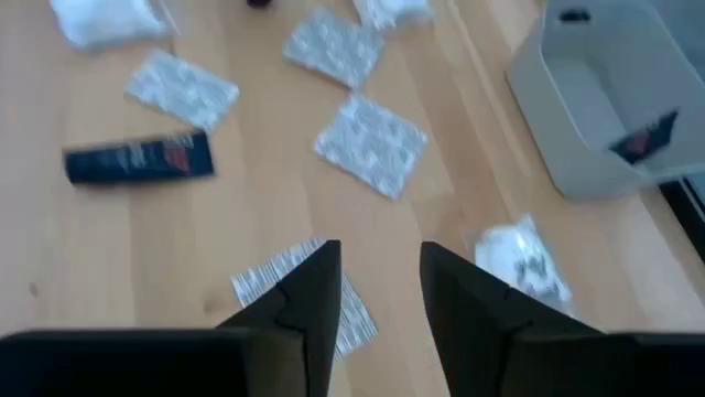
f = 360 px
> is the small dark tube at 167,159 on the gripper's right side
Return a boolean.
False
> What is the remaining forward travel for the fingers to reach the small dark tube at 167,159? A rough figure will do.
0.19 m.
